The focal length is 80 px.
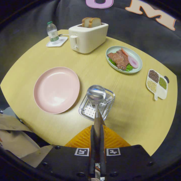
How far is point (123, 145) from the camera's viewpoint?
0.070 m

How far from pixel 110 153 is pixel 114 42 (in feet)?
2.015

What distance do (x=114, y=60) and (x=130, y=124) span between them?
1.087 feet

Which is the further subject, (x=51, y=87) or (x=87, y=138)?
(x=51, y=87)

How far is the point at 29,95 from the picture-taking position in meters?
0.328

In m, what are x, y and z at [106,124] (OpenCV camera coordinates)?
(0.059, 0.146, 0.283)

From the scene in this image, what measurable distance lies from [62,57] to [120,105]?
39.4cm

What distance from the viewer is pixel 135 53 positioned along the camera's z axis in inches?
15.06

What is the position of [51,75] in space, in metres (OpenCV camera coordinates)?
(-0.180, -0.082, 0.344)

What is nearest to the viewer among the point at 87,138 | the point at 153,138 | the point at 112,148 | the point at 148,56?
the point at 112,148

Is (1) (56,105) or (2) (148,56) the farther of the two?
(2) (148,56)

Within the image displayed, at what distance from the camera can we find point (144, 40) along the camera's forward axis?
0.409 metres

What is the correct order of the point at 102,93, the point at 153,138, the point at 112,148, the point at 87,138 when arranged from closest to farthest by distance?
the point at 112,148, the point at 87,138, the point at 102,93, the point at 153,138

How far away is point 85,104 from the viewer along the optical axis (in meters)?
0.288

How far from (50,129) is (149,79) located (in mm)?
531

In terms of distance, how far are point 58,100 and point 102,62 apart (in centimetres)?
28.3

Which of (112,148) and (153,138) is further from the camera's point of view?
(153,138)

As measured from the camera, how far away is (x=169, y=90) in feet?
1.065

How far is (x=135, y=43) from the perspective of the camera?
1.606 feet

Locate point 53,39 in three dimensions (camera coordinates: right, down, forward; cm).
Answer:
(-24.8, -38.2, 39.1)

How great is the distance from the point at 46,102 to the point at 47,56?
0.312 metres

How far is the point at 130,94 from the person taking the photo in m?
0.321

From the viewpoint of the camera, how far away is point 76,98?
29.4cm
